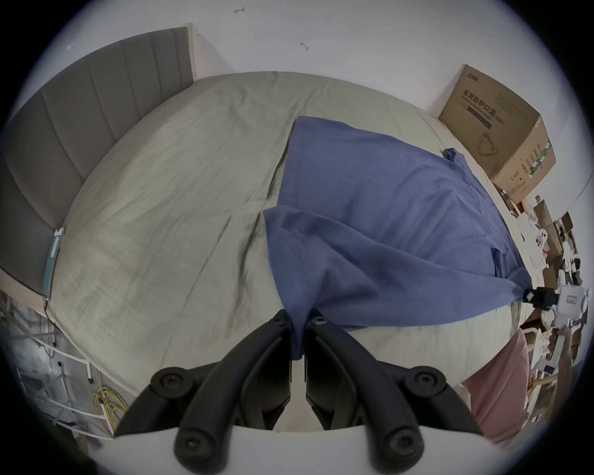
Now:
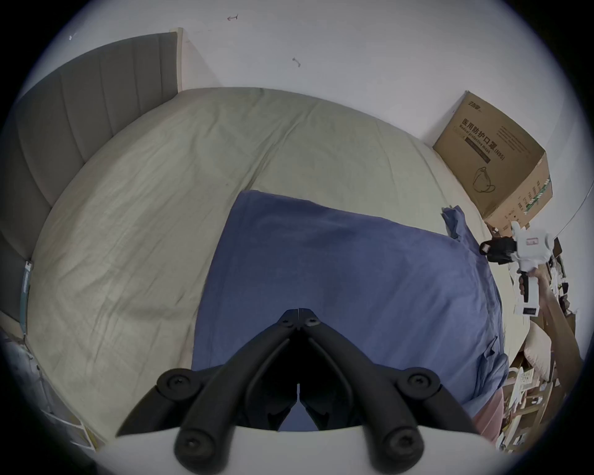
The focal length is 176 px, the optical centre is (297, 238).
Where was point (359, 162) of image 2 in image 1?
[372, 122]
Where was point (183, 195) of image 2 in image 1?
[237, 139]
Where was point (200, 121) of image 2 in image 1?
[231, 96]
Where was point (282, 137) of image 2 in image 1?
[306, 104]
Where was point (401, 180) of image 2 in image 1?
[408, 136]
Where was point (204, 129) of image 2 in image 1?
[238, 101]
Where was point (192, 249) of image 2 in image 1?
[255, 168]
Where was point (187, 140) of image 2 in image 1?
[226, 108]
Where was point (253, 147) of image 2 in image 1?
[285, 111]
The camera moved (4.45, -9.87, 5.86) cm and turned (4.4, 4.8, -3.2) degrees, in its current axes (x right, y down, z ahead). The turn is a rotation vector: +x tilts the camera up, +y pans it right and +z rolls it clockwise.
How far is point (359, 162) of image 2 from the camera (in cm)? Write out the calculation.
Match in image 1: (372, 122)
Lens distortion: too large to triangulate
Estimated depth ≈ 36.2 cm
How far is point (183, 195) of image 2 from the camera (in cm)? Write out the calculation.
Match in image 1: (237, 139)
Lens distortion: too large to triangulate
Estimated depth ≈ 21.6 cm
